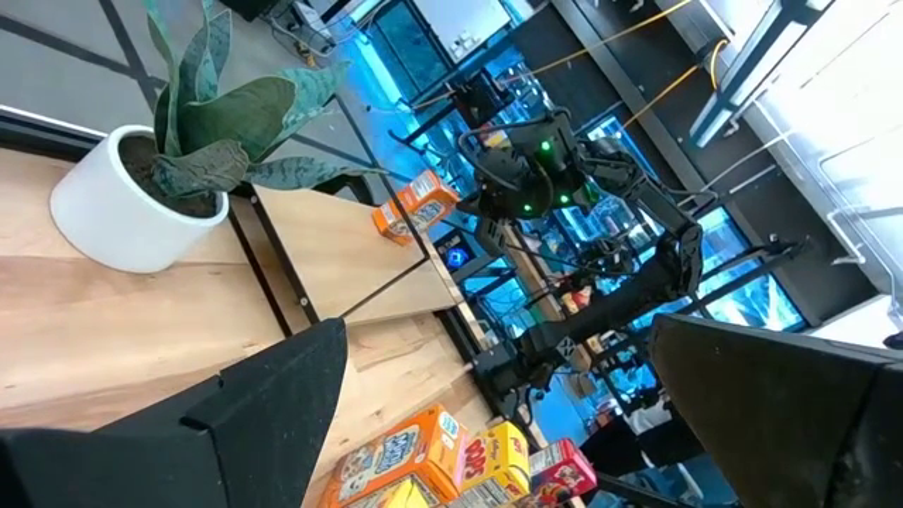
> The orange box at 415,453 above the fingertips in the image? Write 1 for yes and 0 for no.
0
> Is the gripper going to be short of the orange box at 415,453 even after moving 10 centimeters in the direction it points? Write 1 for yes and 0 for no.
1
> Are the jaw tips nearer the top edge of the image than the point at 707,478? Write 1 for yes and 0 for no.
1
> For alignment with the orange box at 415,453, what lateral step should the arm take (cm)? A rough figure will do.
left by 4
